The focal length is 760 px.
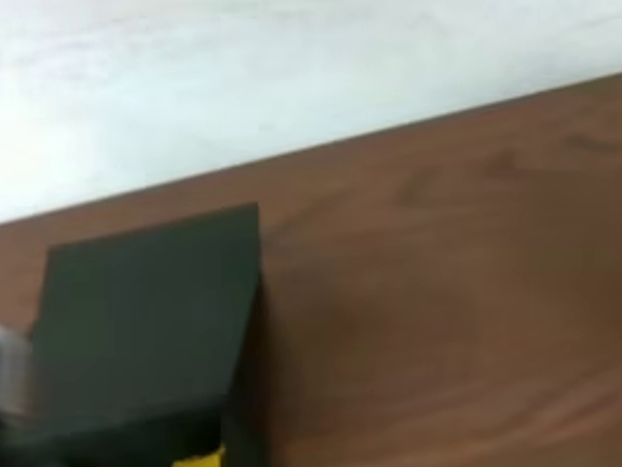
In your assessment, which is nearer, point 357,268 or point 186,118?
point 357,268

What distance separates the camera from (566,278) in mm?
601

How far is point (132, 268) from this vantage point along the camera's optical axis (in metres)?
0.73

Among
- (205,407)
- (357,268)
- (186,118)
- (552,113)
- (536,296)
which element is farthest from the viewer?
(186,118)

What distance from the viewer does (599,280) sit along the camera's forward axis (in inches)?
23.23

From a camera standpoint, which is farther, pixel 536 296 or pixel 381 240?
pixel 381 240

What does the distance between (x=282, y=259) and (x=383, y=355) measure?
14.1cm

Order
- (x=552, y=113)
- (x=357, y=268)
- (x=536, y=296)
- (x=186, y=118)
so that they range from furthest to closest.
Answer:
(x=186, y=118) > (x=552, y=113) > (x=357, y=268) > (x=536, y=296)

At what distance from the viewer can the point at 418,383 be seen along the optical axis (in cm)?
58.3

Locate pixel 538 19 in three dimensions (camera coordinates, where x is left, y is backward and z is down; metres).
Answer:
(-0.210, -0.689, -0.198)

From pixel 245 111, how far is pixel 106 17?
139 mm

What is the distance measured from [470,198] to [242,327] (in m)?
0.23

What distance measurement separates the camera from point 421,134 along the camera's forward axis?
2.435 ft

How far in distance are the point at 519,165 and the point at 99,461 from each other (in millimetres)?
421

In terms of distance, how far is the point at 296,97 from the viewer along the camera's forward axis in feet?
2.45

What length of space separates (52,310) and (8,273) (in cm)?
7.5

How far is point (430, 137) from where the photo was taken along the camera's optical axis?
0.74 metres

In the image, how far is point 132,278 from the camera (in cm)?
72.7

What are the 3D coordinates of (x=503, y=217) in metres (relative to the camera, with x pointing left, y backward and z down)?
(-0.169, -0.656, -0.015)

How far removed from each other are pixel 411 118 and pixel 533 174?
0.15 meters

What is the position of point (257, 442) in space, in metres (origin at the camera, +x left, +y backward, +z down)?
(0.037, -0.567, 0.153)

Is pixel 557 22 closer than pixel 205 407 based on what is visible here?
No

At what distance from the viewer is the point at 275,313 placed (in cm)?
66.3
